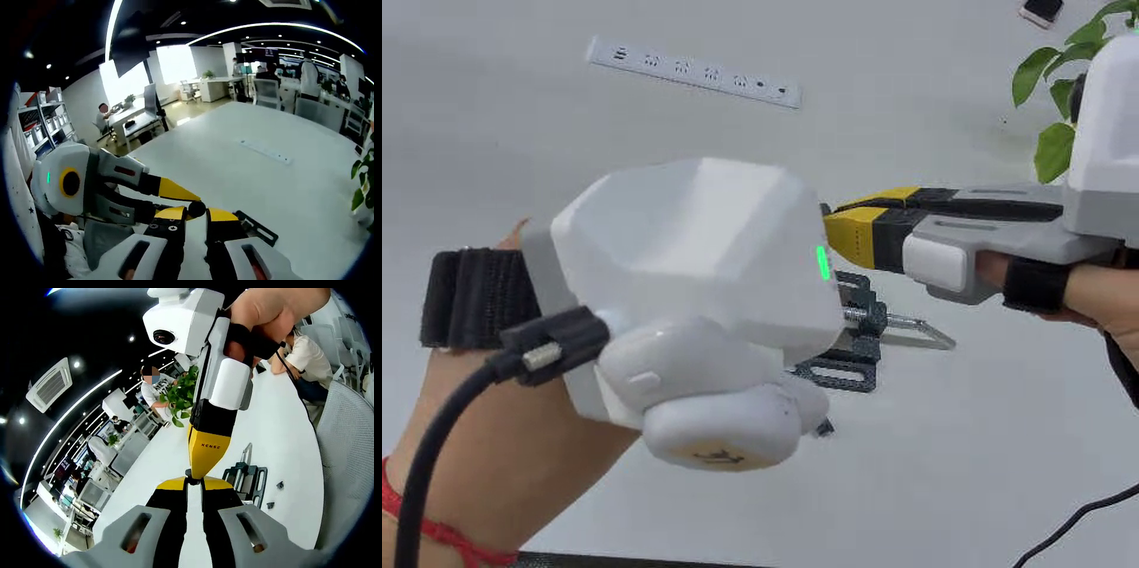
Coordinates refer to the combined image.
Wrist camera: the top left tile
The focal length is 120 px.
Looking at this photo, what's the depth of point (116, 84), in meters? 3.064 m
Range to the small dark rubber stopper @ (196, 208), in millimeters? 111 mm
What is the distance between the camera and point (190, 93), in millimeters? 4071 mm
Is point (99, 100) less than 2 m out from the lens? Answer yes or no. No
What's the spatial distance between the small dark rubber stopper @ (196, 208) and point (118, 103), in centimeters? 376.5 cm
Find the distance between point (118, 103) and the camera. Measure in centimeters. 292.4 cm
